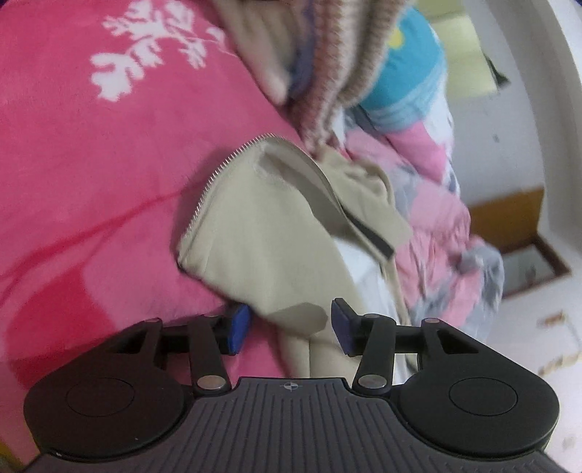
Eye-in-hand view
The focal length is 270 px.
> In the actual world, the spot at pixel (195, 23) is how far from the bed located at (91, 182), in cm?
Roughly 16.7 centimeters
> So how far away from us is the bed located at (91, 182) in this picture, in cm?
Roughly 7.7 centimeters
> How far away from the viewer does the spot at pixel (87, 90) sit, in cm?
Roughly 7.5 centimeters
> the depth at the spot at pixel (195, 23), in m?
Roughly 0.153 meters
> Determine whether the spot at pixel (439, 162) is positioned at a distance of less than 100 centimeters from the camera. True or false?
True
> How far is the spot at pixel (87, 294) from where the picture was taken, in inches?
Roughly 2.7 inches
